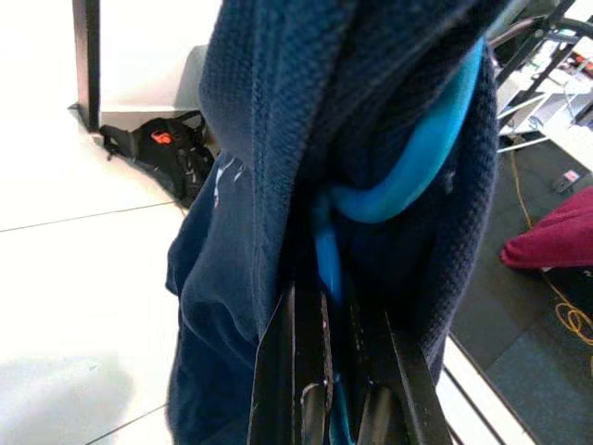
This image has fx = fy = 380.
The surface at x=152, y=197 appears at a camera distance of 104 cm.
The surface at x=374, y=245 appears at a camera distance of 8 cm.
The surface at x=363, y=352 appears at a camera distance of 7 cm.
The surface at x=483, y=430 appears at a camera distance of 91 cm.
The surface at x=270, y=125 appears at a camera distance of 6 cm.
